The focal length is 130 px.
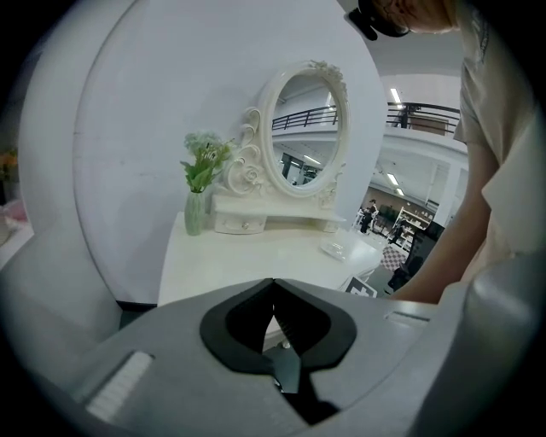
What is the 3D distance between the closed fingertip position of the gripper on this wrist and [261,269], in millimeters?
225

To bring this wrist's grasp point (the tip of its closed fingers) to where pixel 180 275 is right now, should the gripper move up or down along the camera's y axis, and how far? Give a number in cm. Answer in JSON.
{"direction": "down", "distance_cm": 6.6}

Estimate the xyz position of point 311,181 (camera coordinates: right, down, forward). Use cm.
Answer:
(22.0, -21.0, 72.7)

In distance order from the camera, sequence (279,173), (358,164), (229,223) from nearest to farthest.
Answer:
1. (229,223)
2. (279,173)
3. (358,164)

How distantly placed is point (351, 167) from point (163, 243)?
118.6cm

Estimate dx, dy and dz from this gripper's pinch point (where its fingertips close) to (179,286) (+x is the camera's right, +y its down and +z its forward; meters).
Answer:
(-0.188, 0.079, 0.084)

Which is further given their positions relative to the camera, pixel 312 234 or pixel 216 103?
pixel 312 234

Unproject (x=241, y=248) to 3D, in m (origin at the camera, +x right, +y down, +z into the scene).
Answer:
(-0.098, 0.094, 0.367)

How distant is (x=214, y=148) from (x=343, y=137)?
2.424ft

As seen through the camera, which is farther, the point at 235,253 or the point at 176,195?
the point at 176,195

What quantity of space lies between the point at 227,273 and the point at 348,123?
928 millimetres

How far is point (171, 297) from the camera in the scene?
6.58 inches

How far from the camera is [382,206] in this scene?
4.682 m

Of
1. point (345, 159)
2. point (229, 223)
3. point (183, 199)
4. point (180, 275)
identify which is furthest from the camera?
point (345, 159)

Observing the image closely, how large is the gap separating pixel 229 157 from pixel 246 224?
0.212m

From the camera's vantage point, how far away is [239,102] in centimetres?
37.7

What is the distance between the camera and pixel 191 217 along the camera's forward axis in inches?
12.42

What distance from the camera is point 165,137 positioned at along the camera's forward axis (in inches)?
12.66

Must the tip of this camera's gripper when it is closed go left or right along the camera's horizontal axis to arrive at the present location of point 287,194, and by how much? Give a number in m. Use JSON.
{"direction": "right", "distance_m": 0.057}

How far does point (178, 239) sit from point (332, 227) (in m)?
0.743

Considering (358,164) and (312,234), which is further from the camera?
(358,164)

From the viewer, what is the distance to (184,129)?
0.341 metres

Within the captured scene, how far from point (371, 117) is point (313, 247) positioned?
113.4 centimetres

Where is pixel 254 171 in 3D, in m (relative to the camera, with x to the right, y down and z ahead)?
(-0.076, -0.173, 0.476)

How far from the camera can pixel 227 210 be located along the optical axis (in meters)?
0.368

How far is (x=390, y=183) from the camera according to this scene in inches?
154.74

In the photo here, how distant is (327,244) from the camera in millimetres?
558
